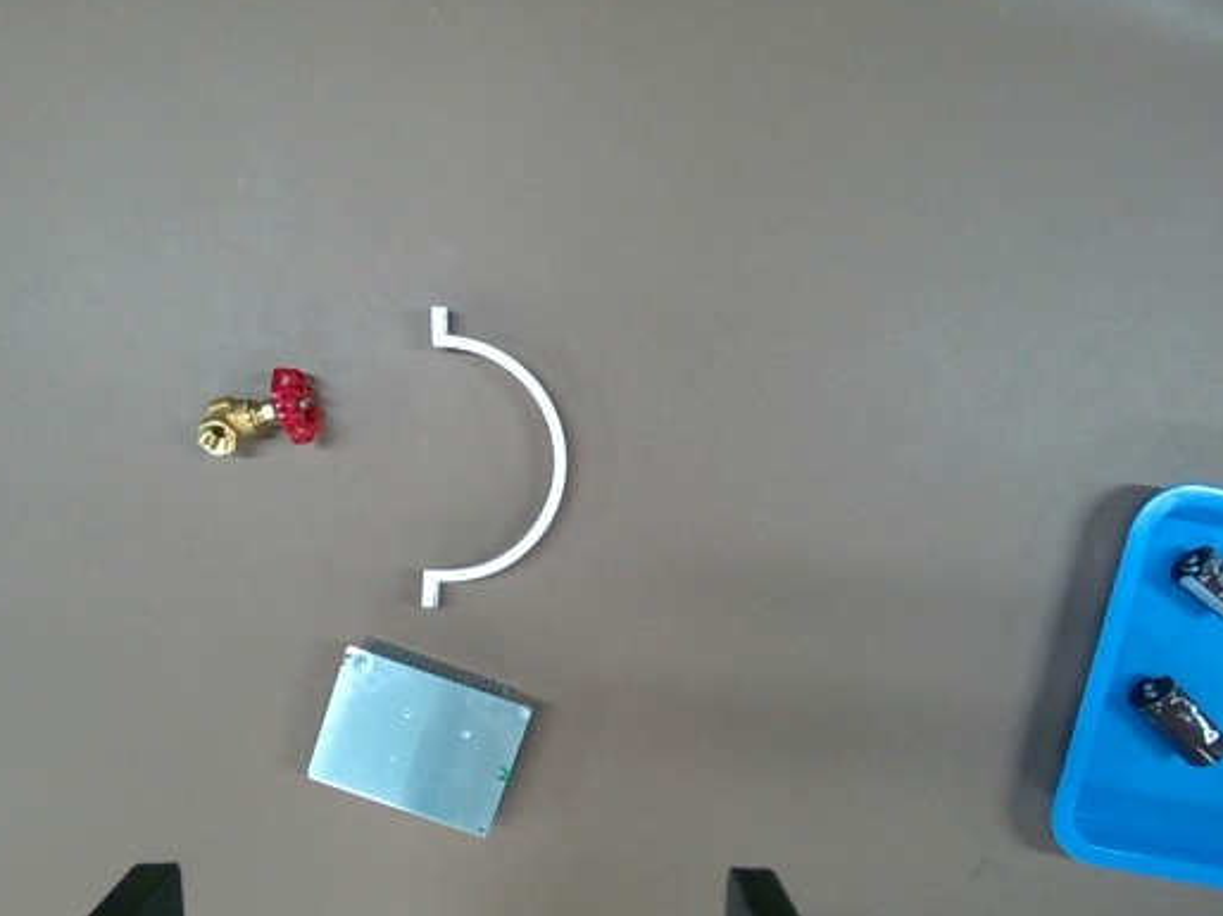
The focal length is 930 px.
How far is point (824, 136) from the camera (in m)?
0.589
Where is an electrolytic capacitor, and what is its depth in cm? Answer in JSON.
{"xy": [1167, 707], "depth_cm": 61.1}
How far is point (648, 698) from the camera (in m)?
0.649
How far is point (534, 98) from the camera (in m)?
0.591
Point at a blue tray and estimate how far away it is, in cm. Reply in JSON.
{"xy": [1136, 810], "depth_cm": 64.6}
